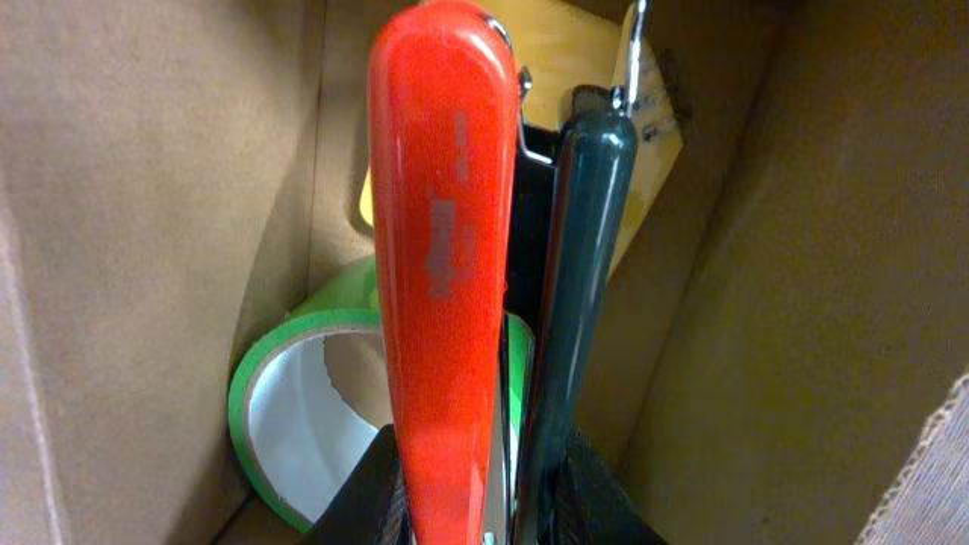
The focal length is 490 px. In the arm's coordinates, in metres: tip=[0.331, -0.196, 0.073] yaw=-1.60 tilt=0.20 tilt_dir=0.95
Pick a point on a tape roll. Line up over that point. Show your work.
Tape roll: pixel (300, 432)
Going straight down, the gripper lands at: (480, 447)
Offset right in the picture ≈ -0.070 m
Offset up in the picture ≈ -0.043 m, after correcting for the viewing angle (in raw pixels, the point is above the landing spot)
Picture right, in the arm's axes = (cos(yaw), sin(yaw)) = (cos(-1.60), sin(-1.60)) = (-0.029, -1.000)
Picture up, in the arm's axes = (-sin(yaw), cos(yaw)) = (1.000, -0.029)
Move = offset right × picture right + offset up × picture up = -0.070 × (-0.029, -1.000) + (-0.043) × (1.000, -0.029) = (-0.041, 0.071) m
Target = tip + move = (0.331, -0.196) + (-0.041, 0.071) = (0.290, -0.125) m
Length of the move = √((-0.041)² + 0.071²) = 0.082 m
Lined up to begin with (within 0.02 m)? 0.082 ≥ 0.02, so no
